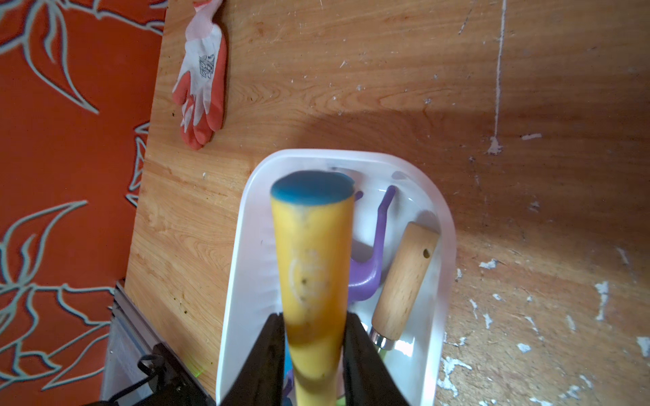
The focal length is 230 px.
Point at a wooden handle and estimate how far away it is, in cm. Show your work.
Location: (411, 261)
Opposite edges: (382, 335), (425, 227)
Size in pixels = sqrt((425 - 382)**2 + (335 - 227)**2) = 116 px
Real size ~ 7.9 cm
Depth = focal length * real size / size in pixels = 230 * 7.9 / 116 = 15.7 cm
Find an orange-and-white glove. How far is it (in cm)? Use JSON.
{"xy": [197, 93], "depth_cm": 32.8}
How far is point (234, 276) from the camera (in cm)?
19.9
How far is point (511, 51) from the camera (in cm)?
15.7
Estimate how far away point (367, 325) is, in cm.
19.7
